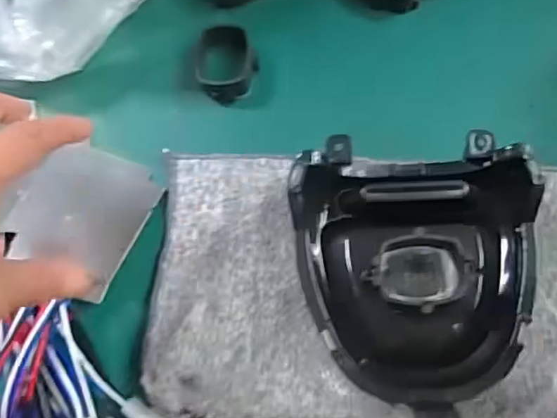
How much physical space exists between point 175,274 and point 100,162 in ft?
0.303

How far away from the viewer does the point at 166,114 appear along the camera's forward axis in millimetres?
383

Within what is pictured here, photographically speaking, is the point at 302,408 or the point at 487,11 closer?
the point at 302,408

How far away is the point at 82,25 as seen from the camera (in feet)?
1.177

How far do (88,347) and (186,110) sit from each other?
16.4 cm

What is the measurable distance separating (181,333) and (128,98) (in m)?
0.164

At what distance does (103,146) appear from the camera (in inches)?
14.60

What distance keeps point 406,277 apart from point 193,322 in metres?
0.120

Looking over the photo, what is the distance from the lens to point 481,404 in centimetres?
29.5

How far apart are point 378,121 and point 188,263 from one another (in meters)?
0.194

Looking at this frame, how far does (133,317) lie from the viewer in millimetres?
336

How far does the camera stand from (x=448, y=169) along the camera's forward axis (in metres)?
0.308

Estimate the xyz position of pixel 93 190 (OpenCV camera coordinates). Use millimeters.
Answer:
(-115, -12, 359)

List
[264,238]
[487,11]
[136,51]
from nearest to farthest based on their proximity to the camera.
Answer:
[264,238]
[136,51]
[487,11]

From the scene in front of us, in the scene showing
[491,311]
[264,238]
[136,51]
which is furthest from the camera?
[136,51]

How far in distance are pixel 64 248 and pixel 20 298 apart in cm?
8.9

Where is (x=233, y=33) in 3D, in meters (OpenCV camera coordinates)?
(-0.029, -0.114, 0.366)

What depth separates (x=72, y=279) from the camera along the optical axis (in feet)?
0.889

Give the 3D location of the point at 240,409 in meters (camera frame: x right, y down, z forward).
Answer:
(-0.020, 0.108, 0.305)

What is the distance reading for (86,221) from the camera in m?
0.347

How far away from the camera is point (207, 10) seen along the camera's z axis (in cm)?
39.2

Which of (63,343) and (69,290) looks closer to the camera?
(69,290)
